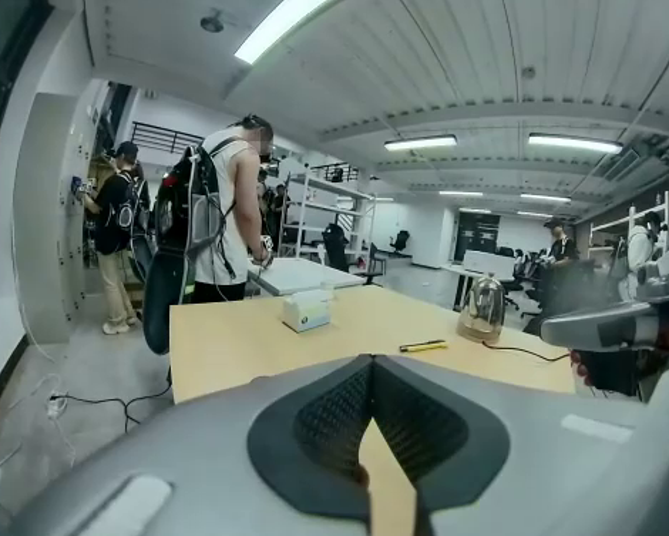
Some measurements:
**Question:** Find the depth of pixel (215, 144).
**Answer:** about 0.842 meters

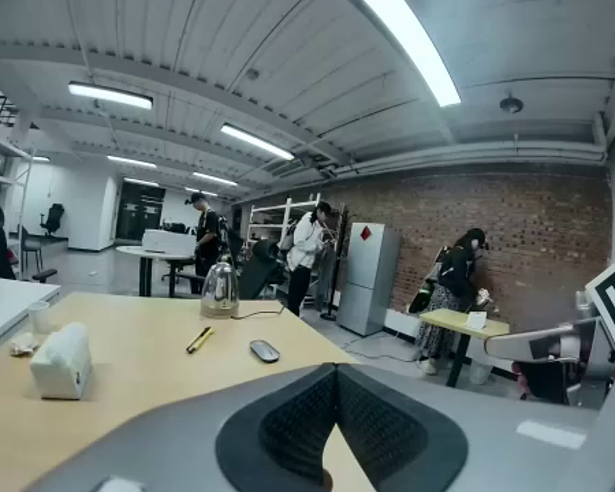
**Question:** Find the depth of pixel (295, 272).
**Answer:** about 2.600 meters

